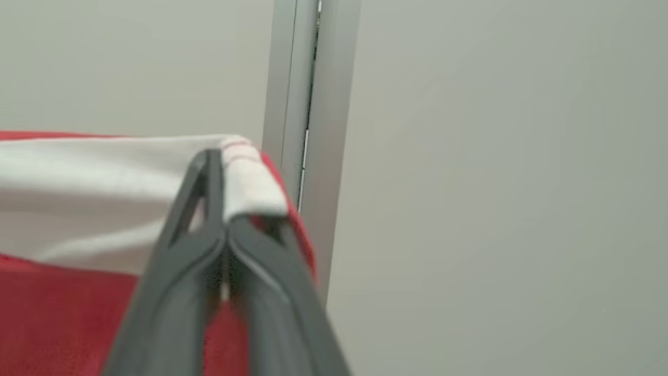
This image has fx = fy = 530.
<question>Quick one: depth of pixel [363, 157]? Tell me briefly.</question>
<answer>The range from the camera to pixel [363, 157] is 0.445 meters.</answer>
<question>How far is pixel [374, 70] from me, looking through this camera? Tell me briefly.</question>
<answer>The scene depth at pixel [374, 70] is 0.436 meters.</answer>
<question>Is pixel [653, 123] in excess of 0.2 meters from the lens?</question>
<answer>Yes.</answer>
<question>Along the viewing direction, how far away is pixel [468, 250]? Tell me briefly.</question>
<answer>From the lens, pixel [468, 250] is about 0.444 meters away.</answer>
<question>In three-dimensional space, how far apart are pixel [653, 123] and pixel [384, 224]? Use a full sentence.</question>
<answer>The actual distance between pixel [653, 123] and pixel [384, 224] is close to 0.203 meters.</answer>
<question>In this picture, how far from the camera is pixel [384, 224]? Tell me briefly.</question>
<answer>Along the camera's viewing axis, pixel [384, 224] is 0.450 meters out.</answer>
